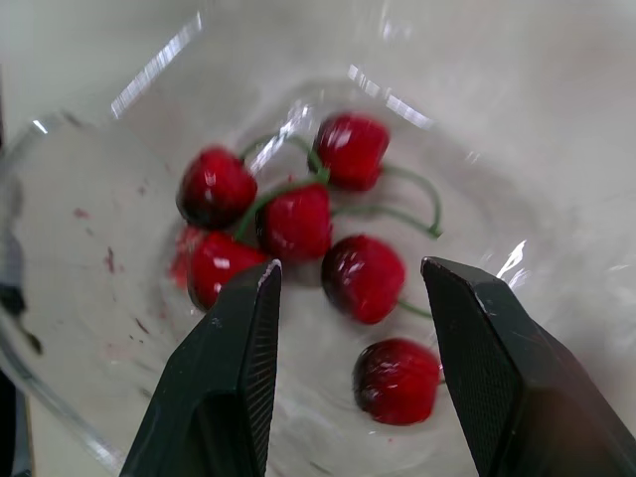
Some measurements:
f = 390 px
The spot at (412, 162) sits 15.4 centimetres from the camera.
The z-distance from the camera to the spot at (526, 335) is 6.2 centimetres.
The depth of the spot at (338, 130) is 13.8 centimetres.
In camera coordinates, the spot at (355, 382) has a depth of 14.3 centimetres.
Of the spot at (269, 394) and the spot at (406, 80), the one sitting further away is the spot at (406, 80).
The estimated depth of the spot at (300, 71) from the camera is 16.2 centimetres.
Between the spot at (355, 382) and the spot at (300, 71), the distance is 12.5 centimetres.
